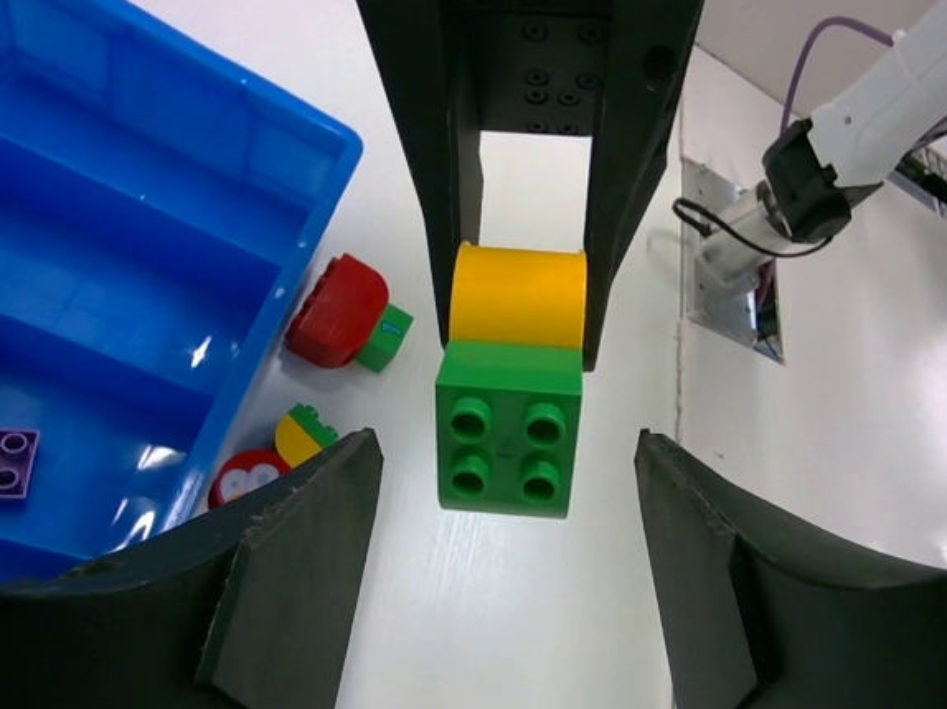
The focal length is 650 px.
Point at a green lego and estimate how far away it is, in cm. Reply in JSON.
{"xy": [375, 355], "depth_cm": 40.2}
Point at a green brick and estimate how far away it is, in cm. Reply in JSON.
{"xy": [507, 399], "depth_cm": 13.9}
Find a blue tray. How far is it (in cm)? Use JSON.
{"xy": [170, 185], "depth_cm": 39.0}
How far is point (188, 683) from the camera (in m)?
0.069
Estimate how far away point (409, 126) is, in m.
0.158
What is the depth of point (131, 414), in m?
0.330
